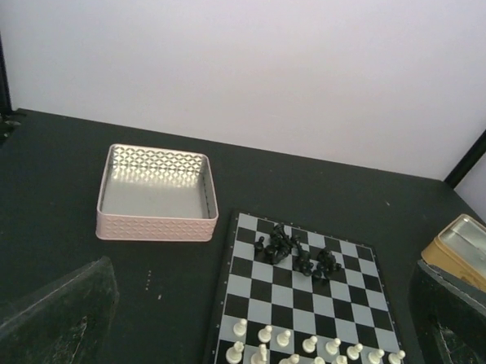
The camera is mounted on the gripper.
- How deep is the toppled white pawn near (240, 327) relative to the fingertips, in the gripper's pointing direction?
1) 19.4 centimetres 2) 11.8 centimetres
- 1
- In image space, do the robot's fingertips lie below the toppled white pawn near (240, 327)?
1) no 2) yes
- 1
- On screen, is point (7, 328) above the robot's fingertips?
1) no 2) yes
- 1
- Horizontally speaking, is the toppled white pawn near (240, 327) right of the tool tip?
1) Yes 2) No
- 2
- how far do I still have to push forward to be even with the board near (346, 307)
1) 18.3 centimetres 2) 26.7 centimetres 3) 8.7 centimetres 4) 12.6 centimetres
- 2
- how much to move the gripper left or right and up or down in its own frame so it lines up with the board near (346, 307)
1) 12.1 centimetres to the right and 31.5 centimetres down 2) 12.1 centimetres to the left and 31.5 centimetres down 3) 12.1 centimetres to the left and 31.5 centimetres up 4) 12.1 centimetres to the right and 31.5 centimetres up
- 1
